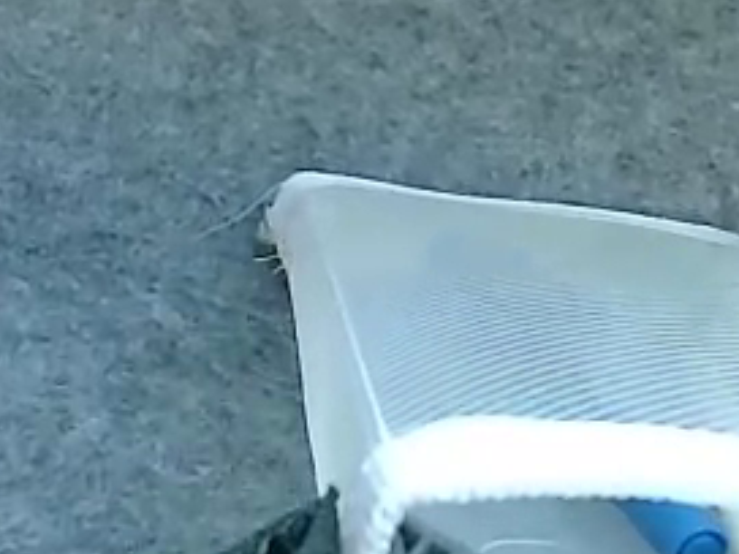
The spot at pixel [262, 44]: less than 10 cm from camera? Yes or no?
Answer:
no
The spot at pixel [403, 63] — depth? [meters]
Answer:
Around 0.334 m.
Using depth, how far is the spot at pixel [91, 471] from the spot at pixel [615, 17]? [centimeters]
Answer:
It comes to 18.7 cm.
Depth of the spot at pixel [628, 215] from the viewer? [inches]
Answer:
12.7 in.
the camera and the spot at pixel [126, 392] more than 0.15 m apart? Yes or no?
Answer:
yes
